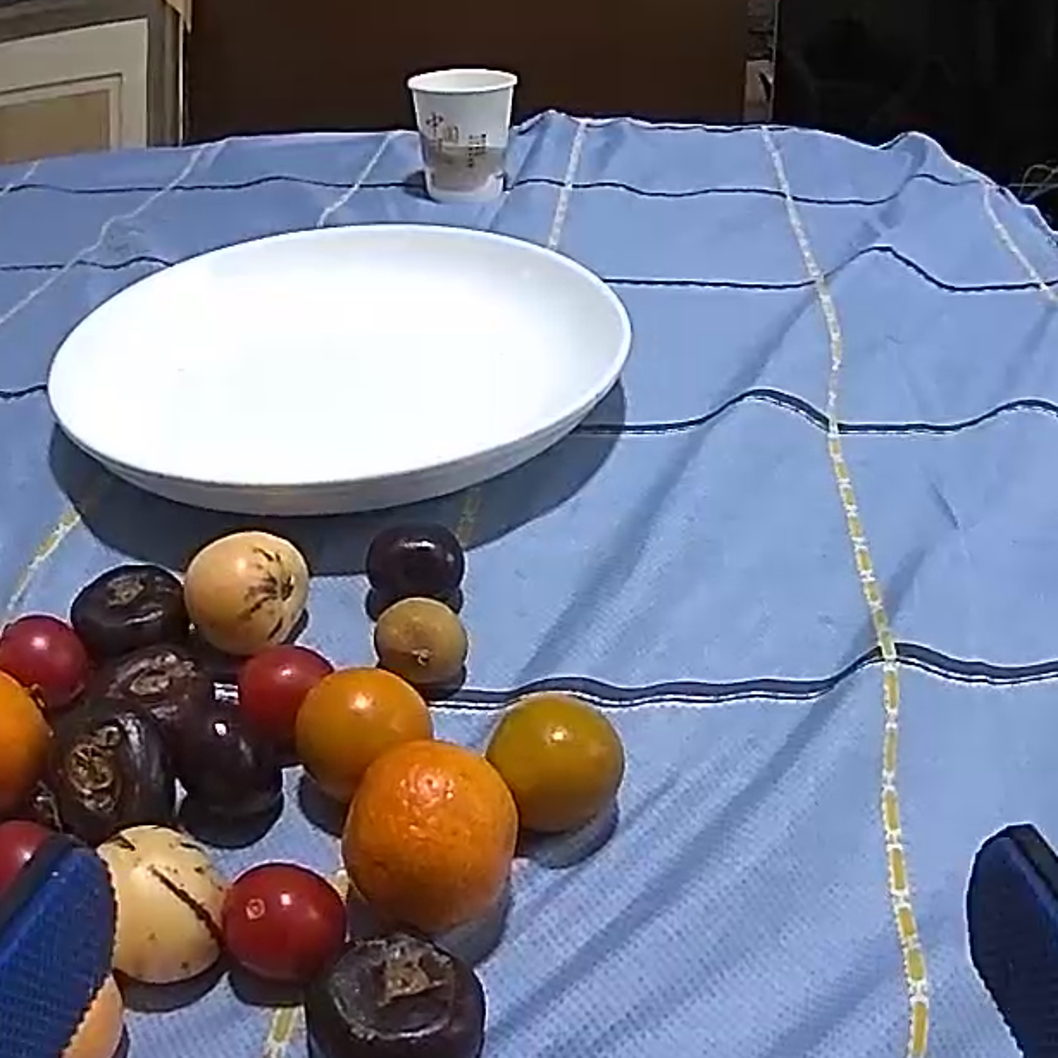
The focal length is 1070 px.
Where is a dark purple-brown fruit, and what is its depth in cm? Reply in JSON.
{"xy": [392, 1020], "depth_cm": 21.7}
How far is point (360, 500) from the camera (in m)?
0.374
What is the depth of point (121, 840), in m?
0.243
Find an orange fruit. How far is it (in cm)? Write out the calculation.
Position in the image: (431, 826)
Edges: (407, 926), (452, 744)
Size in pixels = √((452 − 407)² + (926 − 744)²) = 187 px
Physical size ≈ 4.6 cm
Distance from the camera = focal length × physical size ÷ size in pixels = 1070 × 4.6 ÷ 187 = 26.3 cm
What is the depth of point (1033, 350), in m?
0.507
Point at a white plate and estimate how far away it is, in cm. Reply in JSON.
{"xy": [373, 367], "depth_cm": 49.0}
